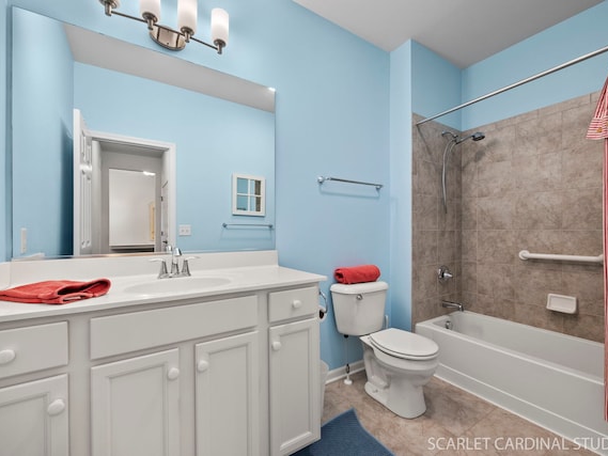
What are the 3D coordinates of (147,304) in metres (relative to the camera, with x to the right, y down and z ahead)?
(-0.52, 0.25, 0.90)

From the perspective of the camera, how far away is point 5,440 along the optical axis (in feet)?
2.40

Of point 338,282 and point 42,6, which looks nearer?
point 42,6

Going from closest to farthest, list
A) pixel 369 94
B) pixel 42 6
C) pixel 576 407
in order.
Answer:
pixel 42 6
pixel 576 407
pixel 369 94

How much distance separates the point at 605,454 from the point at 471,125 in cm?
236

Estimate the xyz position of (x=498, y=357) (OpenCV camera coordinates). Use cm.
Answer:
(121, 81, 168)

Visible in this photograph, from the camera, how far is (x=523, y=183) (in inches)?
84.9

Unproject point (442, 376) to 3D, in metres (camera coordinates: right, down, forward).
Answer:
(1.02, 1.09, 1.99)

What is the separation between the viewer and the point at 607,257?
1253 mm

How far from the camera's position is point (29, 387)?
75cm

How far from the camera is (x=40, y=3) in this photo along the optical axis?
45.3 inches

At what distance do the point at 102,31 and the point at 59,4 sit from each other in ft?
0.55

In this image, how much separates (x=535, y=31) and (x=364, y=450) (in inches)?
121

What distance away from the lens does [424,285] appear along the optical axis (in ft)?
7.21

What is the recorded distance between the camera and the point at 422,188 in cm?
220

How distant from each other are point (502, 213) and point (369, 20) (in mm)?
1843

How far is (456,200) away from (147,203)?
97.6 inches

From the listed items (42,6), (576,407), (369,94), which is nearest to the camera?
(42,6)

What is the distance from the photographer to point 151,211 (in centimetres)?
138

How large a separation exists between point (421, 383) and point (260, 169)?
157 centimetres

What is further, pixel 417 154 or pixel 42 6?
pixel 417 154

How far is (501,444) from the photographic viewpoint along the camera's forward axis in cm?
136

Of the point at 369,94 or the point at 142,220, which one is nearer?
the point at 142,220
